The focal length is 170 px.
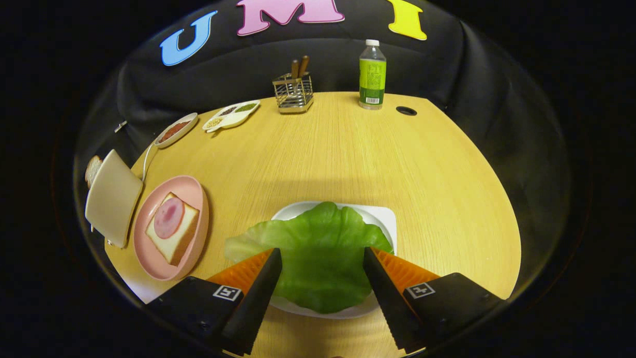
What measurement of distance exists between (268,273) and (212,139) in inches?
16.29

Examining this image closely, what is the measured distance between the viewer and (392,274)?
3.45 inches

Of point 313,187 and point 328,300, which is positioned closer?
point 328,300

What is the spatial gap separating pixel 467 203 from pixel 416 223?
0.103 m

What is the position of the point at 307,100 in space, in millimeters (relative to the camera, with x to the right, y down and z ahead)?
(-28, -225, 379)

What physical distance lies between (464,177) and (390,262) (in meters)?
0.226

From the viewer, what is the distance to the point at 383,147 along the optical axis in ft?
0.892

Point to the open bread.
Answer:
[183,239]

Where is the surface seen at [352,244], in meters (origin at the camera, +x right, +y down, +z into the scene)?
(0.031, 0.070, 0.144)

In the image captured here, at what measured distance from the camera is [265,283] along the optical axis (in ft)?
0.297

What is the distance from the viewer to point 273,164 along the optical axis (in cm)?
27.2

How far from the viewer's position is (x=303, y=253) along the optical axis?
0.143 meters

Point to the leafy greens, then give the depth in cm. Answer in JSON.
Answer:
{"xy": [320, 250], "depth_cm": 14.3}

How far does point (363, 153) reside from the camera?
0.868 ft

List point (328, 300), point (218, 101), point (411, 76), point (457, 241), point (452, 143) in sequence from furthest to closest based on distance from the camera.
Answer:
point (218, 101) → point (411, 76) → point (452, 143) → point (457, 241) → point (328, 300)

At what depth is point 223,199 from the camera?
0.232 m

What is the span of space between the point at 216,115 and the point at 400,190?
578 mm

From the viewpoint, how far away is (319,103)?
1.401 feet

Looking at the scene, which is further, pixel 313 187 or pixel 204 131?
pixel 204 131
